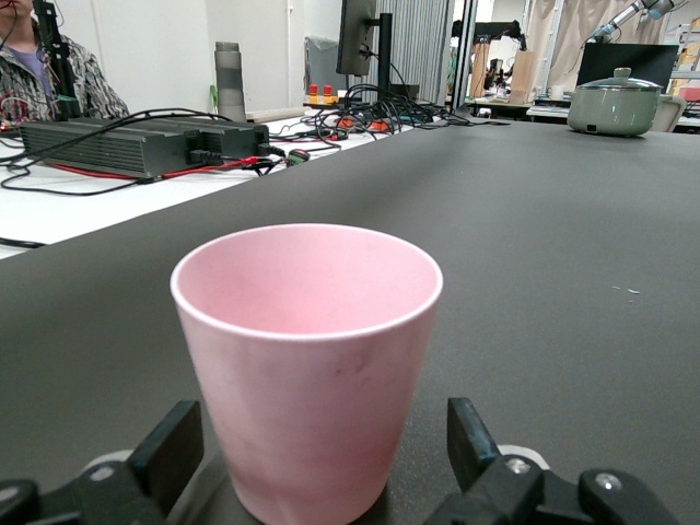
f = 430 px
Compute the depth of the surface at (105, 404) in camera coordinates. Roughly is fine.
approx. 0.18 m
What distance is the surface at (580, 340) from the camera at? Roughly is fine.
approx. 0.24 m
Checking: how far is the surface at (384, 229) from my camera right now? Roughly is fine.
approx. 0.41 m
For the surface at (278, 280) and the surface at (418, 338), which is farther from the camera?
the surface at (278, 280)
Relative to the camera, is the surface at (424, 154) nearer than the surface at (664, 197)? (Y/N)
N
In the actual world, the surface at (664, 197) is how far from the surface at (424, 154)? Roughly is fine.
approx. 0.40 m
